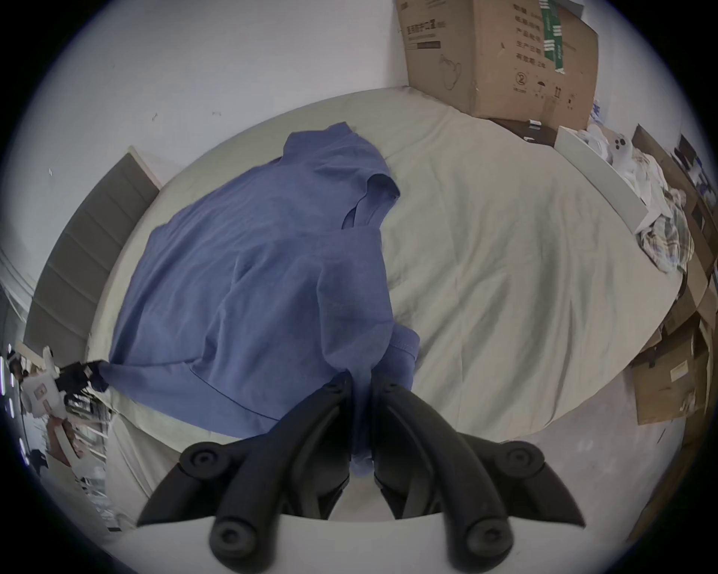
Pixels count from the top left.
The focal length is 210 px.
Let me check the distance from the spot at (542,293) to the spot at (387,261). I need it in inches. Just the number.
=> 6.2
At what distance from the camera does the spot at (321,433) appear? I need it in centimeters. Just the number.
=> 6.1
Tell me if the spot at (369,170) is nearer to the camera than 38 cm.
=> Yes
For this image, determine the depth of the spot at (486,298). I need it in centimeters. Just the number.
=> 16.3
